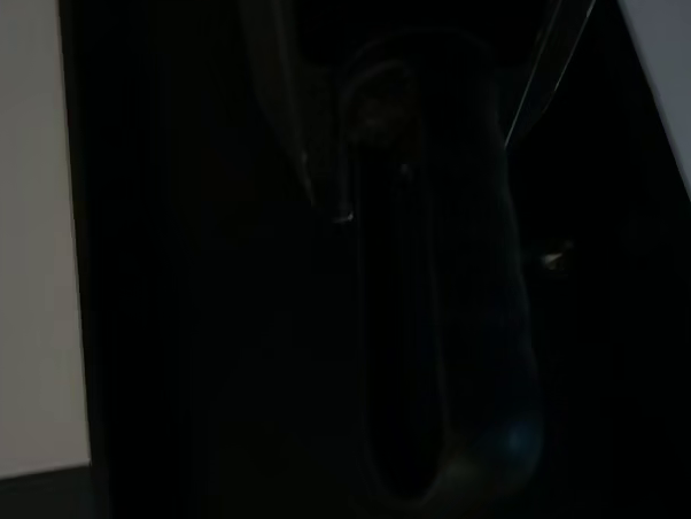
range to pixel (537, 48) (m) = 0.060
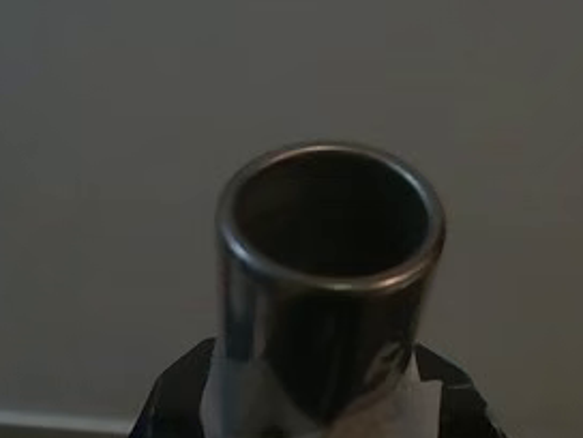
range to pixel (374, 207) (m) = 0.069
